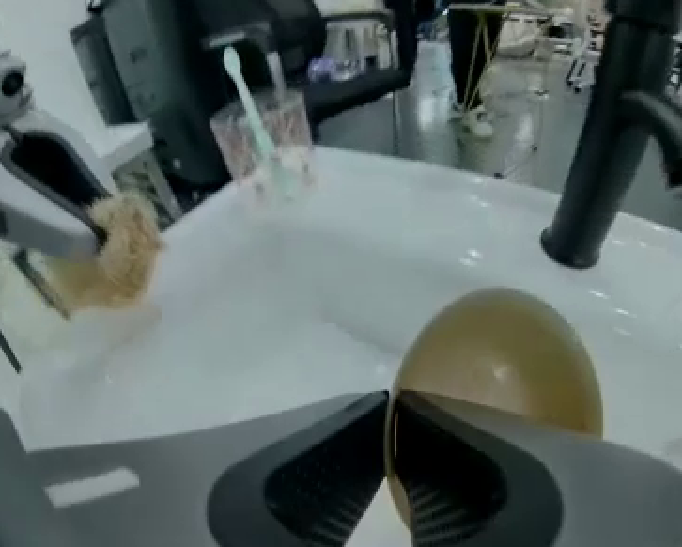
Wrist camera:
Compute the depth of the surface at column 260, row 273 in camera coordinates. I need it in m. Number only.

0.244

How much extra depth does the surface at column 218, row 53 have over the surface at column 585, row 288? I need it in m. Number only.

0.619

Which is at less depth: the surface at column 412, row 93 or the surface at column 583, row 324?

surface at column 583, row 324

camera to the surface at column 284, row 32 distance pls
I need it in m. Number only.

0.861

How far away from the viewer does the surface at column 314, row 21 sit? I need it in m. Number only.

0.891

